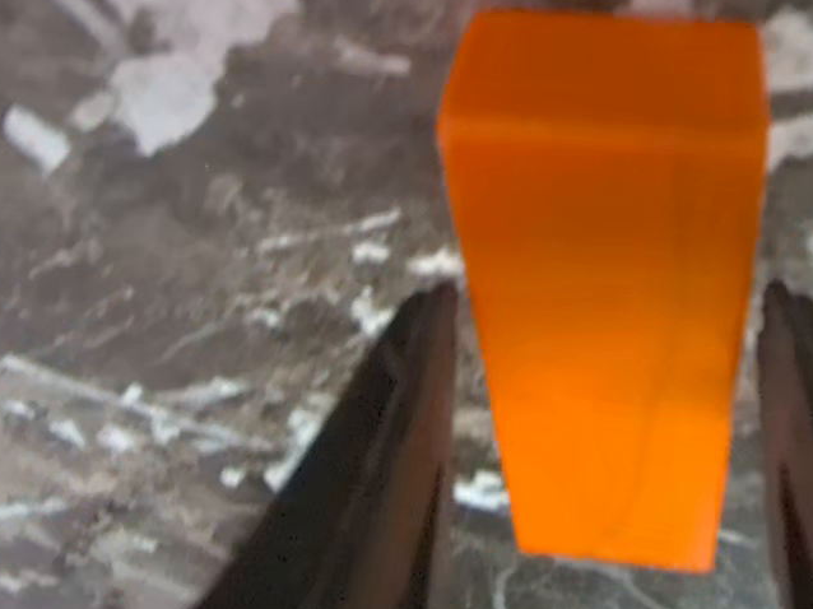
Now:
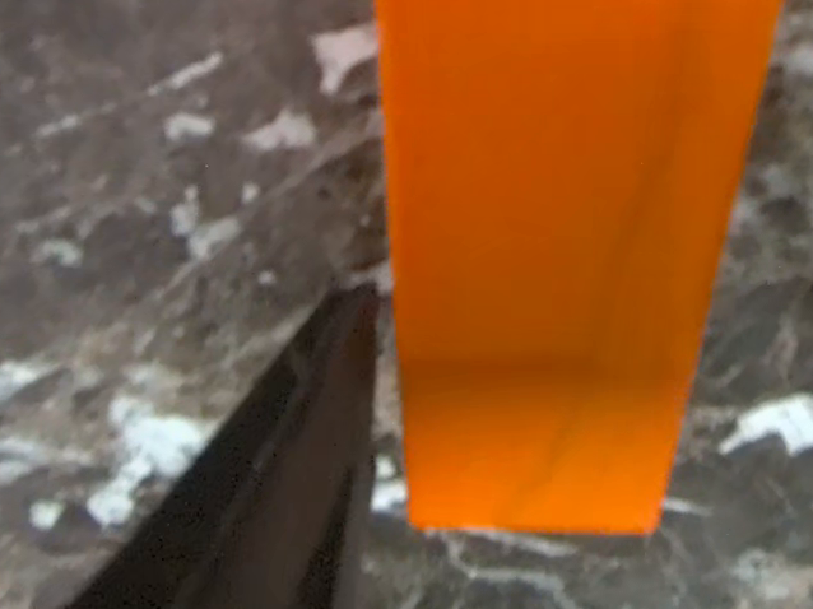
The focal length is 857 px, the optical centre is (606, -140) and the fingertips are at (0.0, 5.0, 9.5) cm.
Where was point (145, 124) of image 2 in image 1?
[339, 248]
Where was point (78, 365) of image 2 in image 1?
[269, 387]
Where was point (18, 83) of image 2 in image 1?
[250, 214]
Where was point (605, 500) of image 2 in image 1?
[668, 543]
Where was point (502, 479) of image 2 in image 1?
[588, 525]
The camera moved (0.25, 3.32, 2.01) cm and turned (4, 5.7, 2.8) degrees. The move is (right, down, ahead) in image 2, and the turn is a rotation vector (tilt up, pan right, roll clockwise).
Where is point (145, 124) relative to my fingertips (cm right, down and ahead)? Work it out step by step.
Same point in image 1: (339, 248)
Lens distortion: small
Corrected for the turn = (339, 248) rotated by (-4, -5.7, -2.8) degrees = (253, 355)
Disparity in y = 355 - 124 = 231 px
Pixels from centre = 355 - (-140) = 495 px
Depth = (focal length · move down - pixels from centre · move ahead) / disparity = (857 · 3.32 - 495 · 2.01) / 231 = (2845.24 - 994.95) / 231 = 1850.29 / 231 = 8.0 cm
Right of the camera ≈ -4.3 cm
Down from the camera ≈ 2.3 cm
From the fingertips = (right, down, depth) - fingertips = (-4.3, 2.3, 8.0) - (0.0, 5.0, 9.5) = (-4.3, -2.7, -1.5) cm
Would closing now pinch that exact spot? no
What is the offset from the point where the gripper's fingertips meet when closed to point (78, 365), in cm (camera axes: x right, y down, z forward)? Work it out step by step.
Same point in image 1: (269, 387)
Lens distortion: small, but non-square pixels can throw off triangulation
Depth ≈ 10.8 cm
Right of the camera ≈ -6.7 cm
Down from the camera ≈ 6.0 cm
From the fingertips = (right, down, depth) - fingertips = (-6.7, 6.0, 10.8) - (0.0, 5.0, 9.5) = (-6.7, 1.0, 1.3) cm
Would closing now pinch that exact spot? no
